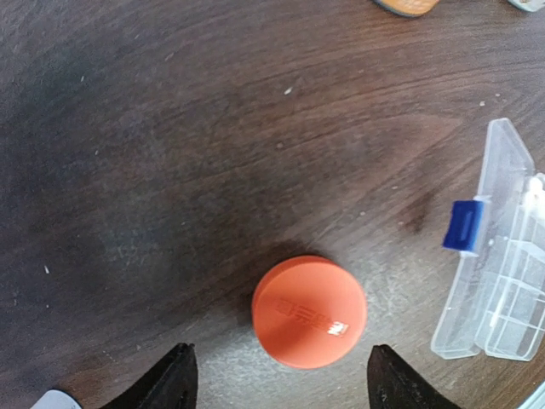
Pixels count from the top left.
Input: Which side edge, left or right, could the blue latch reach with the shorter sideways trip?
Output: Right
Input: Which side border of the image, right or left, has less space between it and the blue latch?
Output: Right
